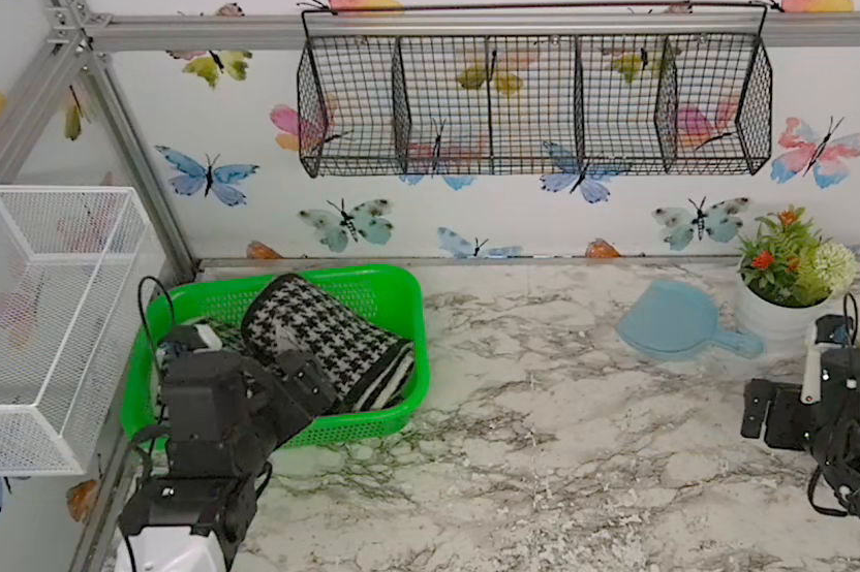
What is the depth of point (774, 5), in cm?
95.5
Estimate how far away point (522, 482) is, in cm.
99.0
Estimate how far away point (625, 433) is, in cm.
103.6
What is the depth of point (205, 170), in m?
1.14
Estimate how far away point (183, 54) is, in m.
1.00
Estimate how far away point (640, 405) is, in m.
1.06
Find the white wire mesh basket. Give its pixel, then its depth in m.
(14, 360), 0.619 m
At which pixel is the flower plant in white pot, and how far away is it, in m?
(789, 276), 1.008 m
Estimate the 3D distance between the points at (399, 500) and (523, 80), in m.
0.55
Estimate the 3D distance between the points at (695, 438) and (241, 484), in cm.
61.7
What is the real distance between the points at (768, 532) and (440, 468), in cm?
41.4
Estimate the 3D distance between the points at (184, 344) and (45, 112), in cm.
38.1
